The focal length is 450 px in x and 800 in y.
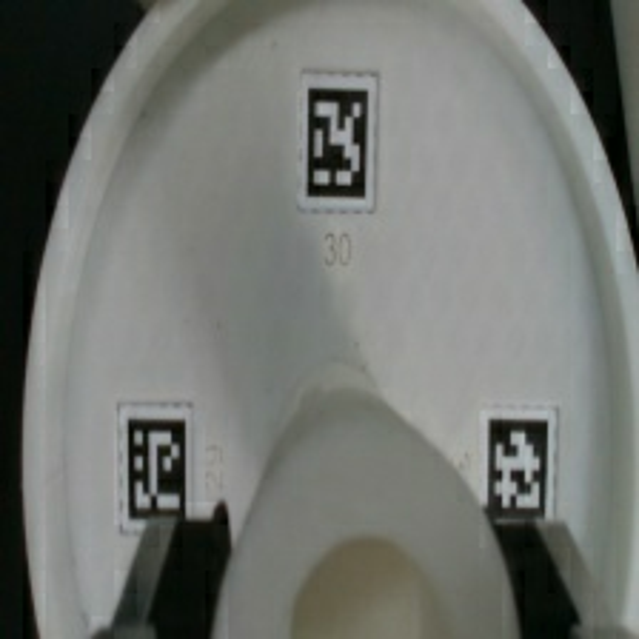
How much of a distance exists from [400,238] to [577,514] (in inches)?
3.24

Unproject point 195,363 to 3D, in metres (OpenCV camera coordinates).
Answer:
(-0.045, 0.010, 0.159)

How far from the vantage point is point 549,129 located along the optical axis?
151mm

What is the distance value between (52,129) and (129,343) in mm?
49

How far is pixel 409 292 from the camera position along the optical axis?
156mm

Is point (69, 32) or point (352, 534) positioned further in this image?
point (69, 32)

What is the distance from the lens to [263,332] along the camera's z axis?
0.518 feet

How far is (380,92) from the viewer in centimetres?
15.2

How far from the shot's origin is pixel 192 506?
0.162 meters

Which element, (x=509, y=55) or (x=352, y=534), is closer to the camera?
(x=352, y=534)

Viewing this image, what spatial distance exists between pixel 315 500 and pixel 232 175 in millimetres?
100

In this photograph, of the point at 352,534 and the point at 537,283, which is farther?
the point at 537,283

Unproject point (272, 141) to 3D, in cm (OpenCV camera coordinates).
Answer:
(-1.8, -3.3, 15.4)

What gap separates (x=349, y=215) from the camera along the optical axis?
0.155 meters

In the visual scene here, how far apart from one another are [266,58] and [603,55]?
0.371 feet

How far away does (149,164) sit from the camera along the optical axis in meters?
0.155

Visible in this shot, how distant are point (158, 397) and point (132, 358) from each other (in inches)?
0.47

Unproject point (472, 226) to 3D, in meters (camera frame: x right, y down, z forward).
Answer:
(0.050, -0.017, 0.154)

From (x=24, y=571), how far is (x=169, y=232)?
0.090 m

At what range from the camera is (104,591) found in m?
0.164

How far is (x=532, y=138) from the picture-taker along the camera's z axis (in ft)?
0.497
